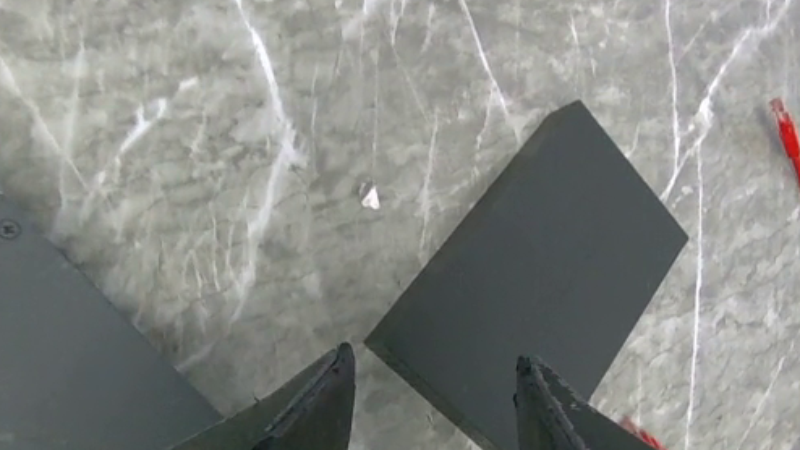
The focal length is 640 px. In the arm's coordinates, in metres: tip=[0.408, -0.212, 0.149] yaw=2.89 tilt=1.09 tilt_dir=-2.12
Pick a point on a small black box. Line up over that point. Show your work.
Small black box: pixel (549, 271)
Spot straight below the gripper: (291, 368)
Gap right in the picture: about 0.112 m
Gap up in the picture: about 0.047 m
Picture right, in the arm's axes = (cos(yaw), sin(yaw)) = (cos(2.89), sin(2.89)) = (-0.969, 0.249)
Picture up, in the arm's axes = (-sin(yaw), cos(yaw)) = (-0.249, -0.969)
Move = gap right * picture right + gap up * picture up = 0.112 * (-0.969, 0.249) + 0.047 * (-0.249, -0.969) = (-0.120, -0.018) m
Goal = tip + move = (0.408, -0.212) + (-0.120, -0.018) = (0.288, -0.230) m
Length of the move = sqrt((-0.120)^2 + (-0.018)^2) = 0.121 m
Lined up before moving (within 0.02 m)? 0.121 >= 0.02, so no
